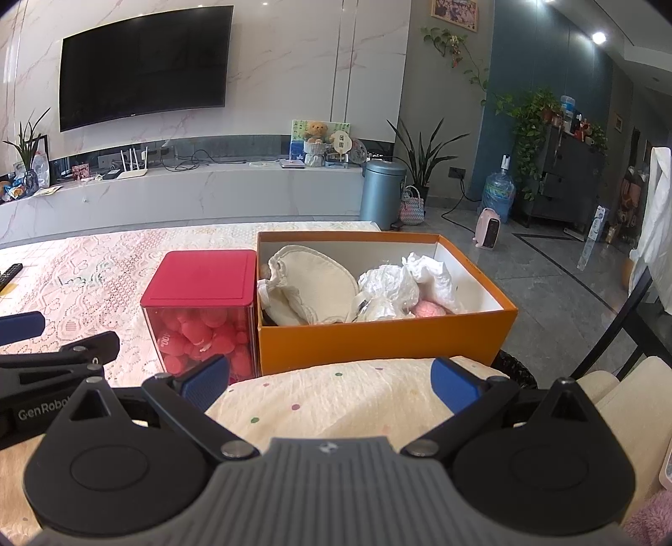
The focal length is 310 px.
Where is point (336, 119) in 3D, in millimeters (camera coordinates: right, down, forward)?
(23, -1090, 1884)

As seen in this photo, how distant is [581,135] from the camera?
6.599 ft

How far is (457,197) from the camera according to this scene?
2.39 meters

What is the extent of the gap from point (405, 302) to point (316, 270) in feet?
0.41

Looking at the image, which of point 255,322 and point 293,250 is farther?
point 293,250

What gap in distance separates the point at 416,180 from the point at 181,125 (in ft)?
5.30

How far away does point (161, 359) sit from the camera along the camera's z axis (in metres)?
0.31

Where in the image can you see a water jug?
[499,191]

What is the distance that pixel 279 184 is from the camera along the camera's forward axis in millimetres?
1812

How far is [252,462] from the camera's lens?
51 millimetres

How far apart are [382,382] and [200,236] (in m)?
0.60

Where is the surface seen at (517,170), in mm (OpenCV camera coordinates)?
(1564, -966, 2219)

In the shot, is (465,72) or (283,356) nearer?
(283,356)

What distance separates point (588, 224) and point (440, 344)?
3.49 metres

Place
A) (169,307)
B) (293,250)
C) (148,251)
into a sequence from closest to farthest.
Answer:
(169,307), (293,250), (148,251)

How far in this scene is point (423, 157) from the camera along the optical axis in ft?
6.61

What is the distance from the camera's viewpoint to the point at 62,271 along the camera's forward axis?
0.49 metres

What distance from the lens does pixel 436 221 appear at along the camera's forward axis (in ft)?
6.95
